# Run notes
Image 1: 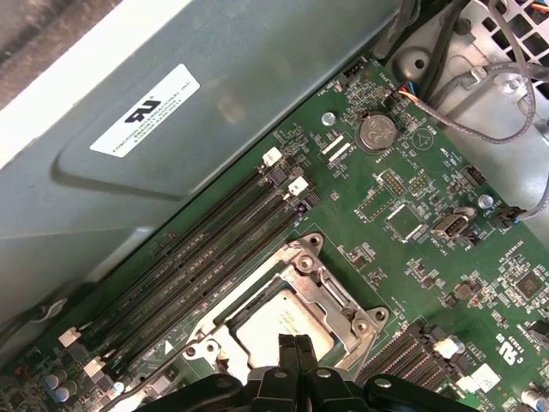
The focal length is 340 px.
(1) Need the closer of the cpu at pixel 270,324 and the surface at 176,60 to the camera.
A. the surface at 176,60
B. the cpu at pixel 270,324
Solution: A
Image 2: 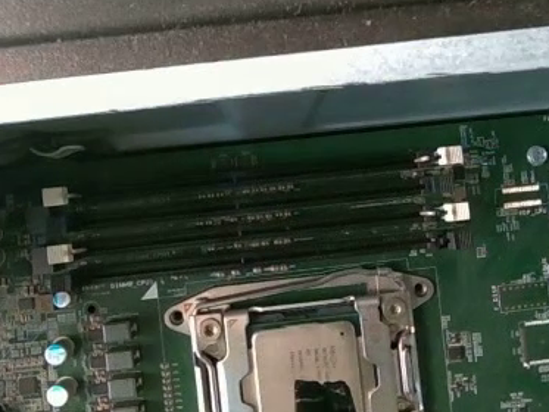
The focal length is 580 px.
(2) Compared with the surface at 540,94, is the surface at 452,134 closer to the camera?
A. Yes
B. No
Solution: B
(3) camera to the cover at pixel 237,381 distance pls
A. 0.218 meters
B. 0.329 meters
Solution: A
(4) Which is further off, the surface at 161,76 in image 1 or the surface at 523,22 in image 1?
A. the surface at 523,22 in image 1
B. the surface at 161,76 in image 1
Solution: A
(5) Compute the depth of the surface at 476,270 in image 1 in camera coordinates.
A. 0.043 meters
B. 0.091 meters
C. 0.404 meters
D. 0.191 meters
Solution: D
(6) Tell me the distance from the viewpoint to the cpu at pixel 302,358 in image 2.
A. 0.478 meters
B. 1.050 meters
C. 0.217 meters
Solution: C
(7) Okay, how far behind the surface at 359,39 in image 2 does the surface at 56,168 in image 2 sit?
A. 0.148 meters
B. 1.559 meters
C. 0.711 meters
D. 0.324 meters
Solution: A
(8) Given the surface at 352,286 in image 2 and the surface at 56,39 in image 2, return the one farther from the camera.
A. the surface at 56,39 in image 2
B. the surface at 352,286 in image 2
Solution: B
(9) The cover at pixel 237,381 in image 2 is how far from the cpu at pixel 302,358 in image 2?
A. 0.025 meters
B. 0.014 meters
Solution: A
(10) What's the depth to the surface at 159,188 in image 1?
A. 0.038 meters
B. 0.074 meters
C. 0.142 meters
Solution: C
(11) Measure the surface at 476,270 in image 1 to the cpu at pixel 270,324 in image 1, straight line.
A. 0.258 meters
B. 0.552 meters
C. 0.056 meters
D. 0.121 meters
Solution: D
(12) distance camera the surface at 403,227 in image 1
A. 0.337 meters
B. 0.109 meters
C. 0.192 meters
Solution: C
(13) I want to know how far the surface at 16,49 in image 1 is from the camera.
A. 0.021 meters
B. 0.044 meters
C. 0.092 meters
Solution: B
